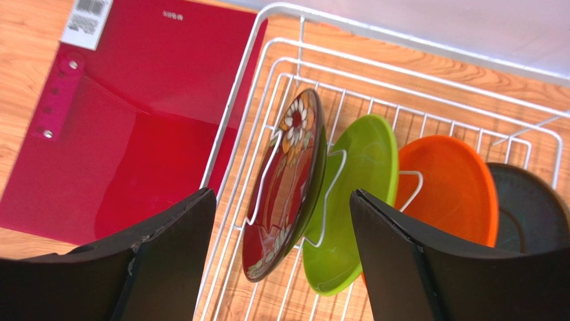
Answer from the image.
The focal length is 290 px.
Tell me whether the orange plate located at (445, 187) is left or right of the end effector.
Going by the photo, right.
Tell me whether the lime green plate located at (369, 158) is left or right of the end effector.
Going by the photo, right.
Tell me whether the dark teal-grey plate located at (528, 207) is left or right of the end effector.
Going by the photo, right.
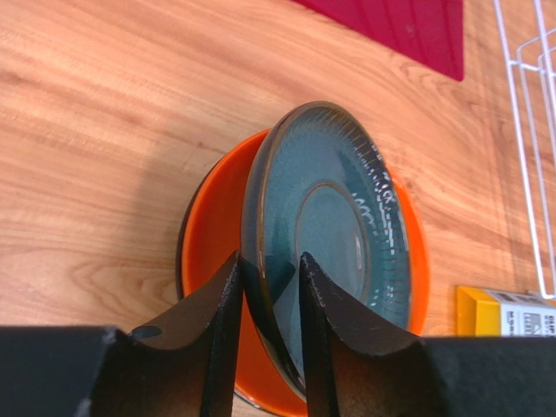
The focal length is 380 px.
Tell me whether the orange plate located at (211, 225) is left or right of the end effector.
Going by the photo, left.
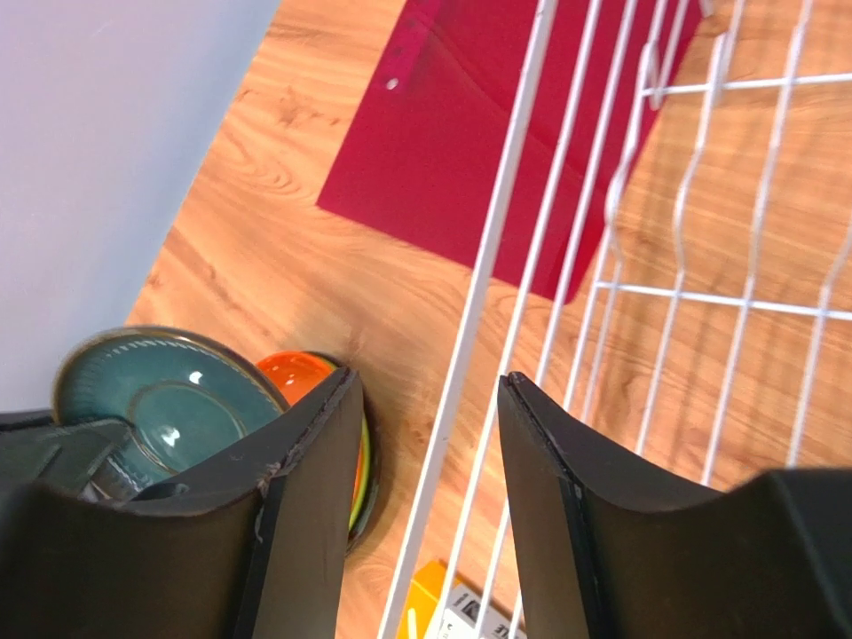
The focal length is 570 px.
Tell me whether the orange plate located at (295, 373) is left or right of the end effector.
Going by the photo, left.
